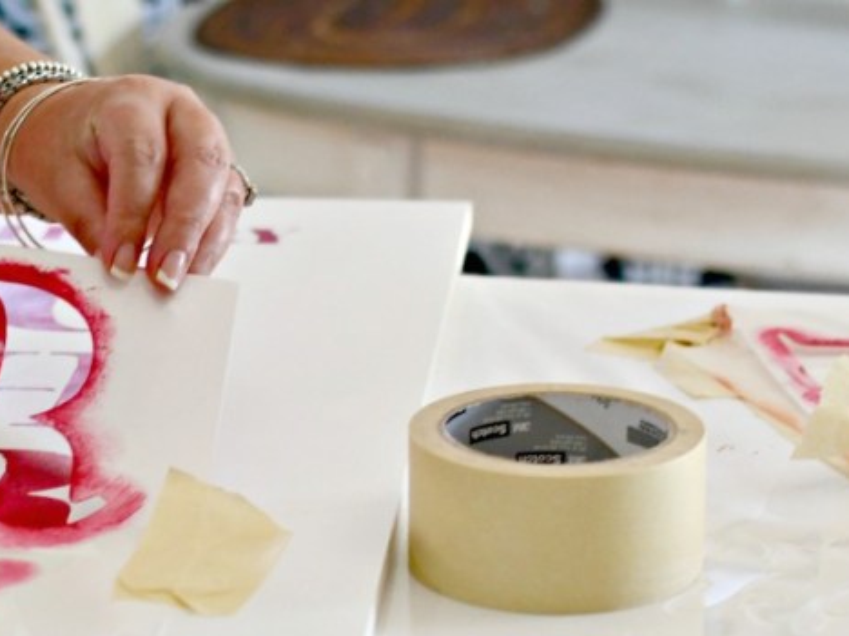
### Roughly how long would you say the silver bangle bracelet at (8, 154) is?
0.06m.

